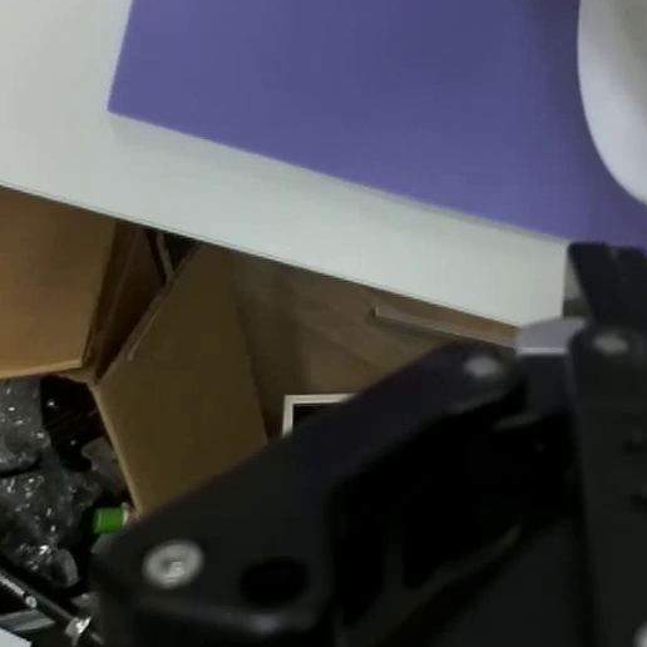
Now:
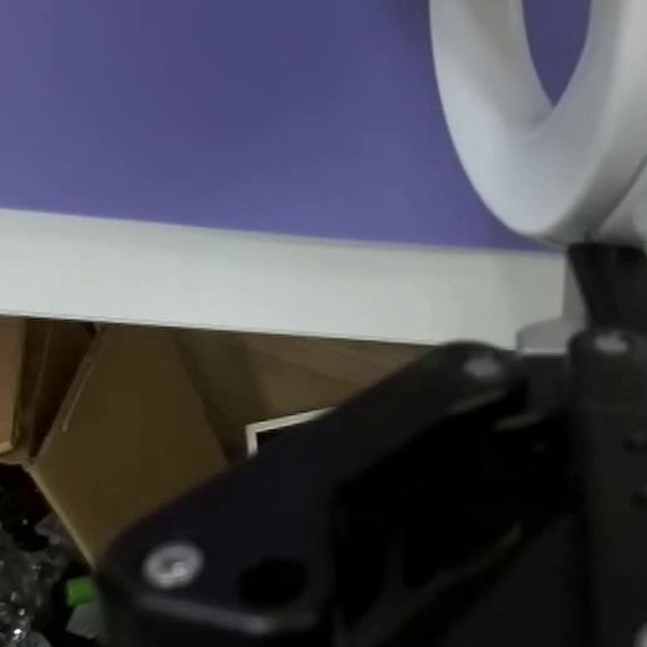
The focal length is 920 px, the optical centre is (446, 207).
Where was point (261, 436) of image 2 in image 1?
[297, 410]
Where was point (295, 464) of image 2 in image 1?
on the gripper
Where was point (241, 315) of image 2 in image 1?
[340, 263]
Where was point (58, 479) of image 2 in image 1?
[116, 404]
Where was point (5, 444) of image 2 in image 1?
[75, 361]
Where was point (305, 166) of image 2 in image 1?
[425, 135]
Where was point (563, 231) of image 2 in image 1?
out of view
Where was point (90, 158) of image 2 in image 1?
[239, 94]
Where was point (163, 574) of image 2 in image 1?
on the gripper
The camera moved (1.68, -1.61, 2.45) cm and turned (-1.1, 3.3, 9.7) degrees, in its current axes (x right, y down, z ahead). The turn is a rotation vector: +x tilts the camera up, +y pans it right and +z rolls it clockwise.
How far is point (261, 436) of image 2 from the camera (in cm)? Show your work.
In image 1: (297, 410)
Lens distortion: small
Without the rotation = (297, 410) rotated by (1.1, -3.3, -9.7) degrees = (278, 420)
Disparity in x = 278 - 261 = 17 px
Pixels from centre = 278 - 446 = -168 px
Depth = (focal length * move right - pixels from centre * move ahead) / disparity = (920 * 1.68 - (-168) * 2.45) / 17 = (1545.6 - (-411.6)) / 17 = 1957.2 / 17 = 115.1 cm
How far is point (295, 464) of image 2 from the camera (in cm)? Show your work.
In image 1: it moves with the camera, so can't triangulate
Depth by eye ~ 9.9 cm
